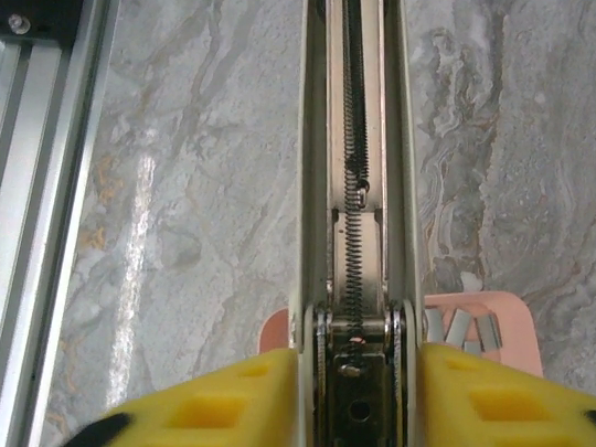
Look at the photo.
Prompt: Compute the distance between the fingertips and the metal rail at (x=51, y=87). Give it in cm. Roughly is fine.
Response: 36

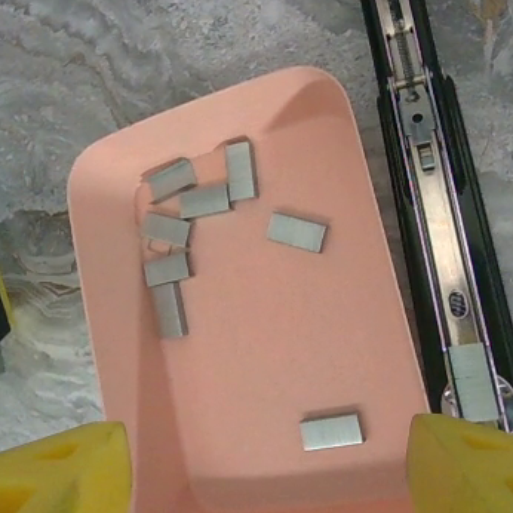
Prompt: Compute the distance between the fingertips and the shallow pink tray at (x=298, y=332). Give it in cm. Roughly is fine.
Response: 16

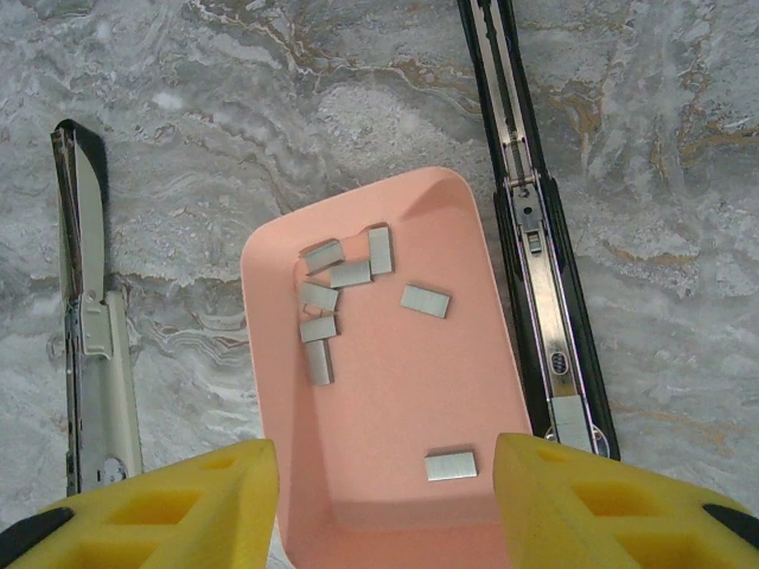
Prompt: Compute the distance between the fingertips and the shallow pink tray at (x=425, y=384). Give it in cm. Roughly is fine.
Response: 16

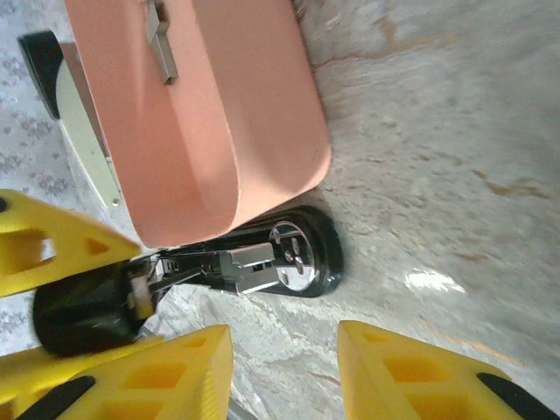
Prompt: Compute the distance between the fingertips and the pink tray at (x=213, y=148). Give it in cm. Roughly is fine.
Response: 12

